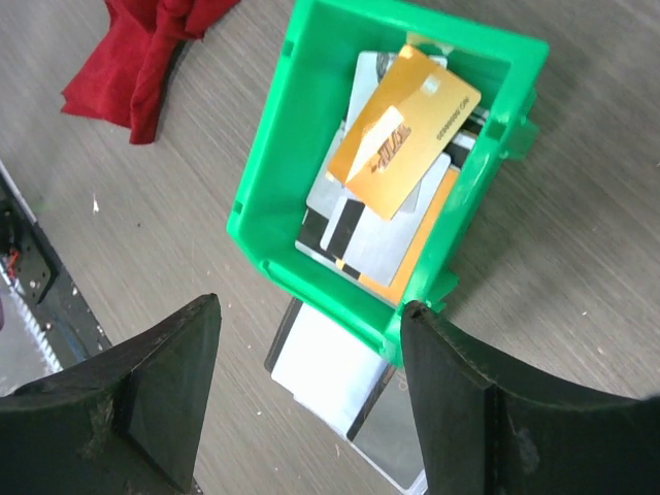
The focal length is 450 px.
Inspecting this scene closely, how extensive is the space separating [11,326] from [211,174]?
1.392 feet

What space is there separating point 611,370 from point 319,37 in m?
0.234

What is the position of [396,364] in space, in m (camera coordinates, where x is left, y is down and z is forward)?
(-0.038, 0.067, 0.253)

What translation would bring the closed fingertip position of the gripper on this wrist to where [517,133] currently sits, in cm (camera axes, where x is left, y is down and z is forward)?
(-8.4, -6.7, 3.7)

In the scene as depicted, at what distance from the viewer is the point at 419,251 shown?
25.7 cm

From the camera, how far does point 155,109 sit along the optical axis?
14.86 inches

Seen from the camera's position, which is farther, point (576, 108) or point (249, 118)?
point (249, 118)

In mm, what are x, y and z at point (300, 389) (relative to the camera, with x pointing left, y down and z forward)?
(22, 107, 335)

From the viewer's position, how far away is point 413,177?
0.829 feet

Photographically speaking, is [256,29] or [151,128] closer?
[256,29]

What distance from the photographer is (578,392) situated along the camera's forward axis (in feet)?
0.230

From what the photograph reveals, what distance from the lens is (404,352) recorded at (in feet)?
0.463

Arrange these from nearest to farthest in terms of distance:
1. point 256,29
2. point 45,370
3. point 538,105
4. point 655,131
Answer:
1. point 655,131
2. point 538,105
3. point 256,29
4. point 45,370

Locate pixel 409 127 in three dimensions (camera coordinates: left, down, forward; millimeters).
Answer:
(-44, -67, 250)

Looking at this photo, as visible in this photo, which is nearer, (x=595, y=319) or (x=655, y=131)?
(x=655, y=131)

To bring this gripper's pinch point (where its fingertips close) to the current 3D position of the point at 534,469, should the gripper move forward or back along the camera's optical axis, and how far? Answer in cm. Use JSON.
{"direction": "back", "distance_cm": 8.8}

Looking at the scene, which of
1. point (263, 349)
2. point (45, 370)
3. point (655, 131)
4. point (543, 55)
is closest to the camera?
point (543, 55)

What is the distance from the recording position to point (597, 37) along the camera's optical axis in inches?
8.82

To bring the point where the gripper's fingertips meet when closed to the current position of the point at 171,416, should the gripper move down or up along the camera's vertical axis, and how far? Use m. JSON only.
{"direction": "down", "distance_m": 0.019}

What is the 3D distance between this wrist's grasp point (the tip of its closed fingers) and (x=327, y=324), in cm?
17.4

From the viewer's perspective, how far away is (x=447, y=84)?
9.33 inches

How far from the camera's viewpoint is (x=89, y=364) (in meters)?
0.088

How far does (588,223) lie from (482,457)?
200 millimetres

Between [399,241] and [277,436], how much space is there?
211 mm

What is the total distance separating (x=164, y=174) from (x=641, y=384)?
1.231 ft

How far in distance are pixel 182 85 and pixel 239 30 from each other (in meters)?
0.072

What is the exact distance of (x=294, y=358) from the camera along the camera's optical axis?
338 mm
